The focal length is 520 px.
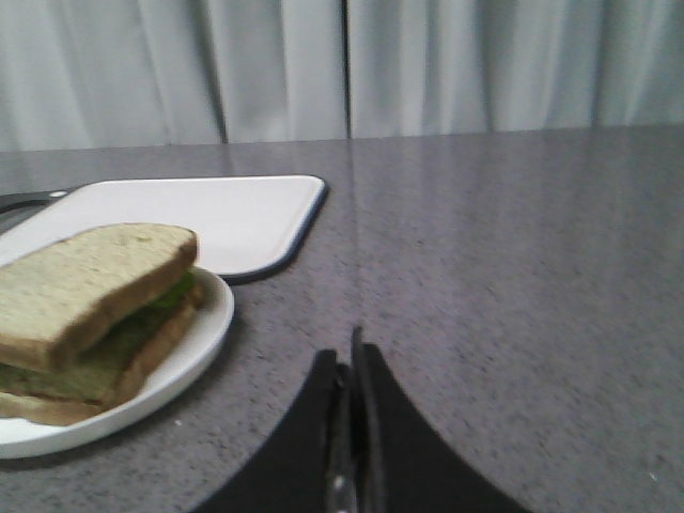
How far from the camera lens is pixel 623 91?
71.1cm

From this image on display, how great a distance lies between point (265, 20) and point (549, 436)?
2.187 ft

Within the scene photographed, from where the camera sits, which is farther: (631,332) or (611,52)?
(611,52)

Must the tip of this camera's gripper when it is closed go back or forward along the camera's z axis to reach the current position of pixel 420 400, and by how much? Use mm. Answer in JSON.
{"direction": "forward", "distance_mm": 163}

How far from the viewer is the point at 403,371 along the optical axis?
0.301 metres

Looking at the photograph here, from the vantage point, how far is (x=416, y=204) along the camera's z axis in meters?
0.527

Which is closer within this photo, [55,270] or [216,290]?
[55,270]

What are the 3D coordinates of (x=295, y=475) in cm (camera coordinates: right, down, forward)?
(-0.6, 3.0, 6.9)

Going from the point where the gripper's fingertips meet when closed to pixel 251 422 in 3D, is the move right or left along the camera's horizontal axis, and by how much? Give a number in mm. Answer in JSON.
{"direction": "left", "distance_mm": 48}

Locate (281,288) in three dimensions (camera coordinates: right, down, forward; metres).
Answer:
(-0.043, 0.033, 0.399)

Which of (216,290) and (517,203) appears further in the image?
(517,203)

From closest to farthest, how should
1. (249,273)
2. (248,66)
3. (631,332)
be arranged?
(631,332)
(249,273)
(248,66)

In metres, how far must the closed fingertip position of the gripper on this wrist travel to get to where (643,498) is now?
0.174

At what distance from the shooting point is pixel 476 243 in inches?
17.25

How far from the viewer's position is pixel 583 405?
267 millimetres

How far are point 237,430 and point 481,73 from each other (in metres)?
0.608

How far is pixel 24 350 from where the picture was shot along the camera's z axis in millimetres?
250

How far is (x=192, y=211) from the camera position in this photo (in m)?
0.545

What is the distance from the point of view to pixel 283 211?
52.3 cm

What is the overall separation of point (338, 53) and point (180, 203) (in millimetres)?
324

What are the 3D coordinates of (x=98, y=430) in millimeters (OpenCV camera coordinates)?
(-118, 92, 262)

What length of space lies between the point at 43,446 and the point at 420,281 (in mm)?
253

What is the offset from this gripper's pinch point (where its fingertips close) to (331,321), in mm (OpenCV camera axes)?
(-8, 20, 235)

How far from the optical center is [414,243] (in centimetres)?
44.8

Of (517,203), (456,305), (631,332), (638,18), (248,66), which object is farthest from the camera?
(248,66)

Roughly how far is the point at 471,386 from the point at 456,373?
0.012m

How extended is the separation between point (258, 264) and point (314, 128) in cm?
41.5
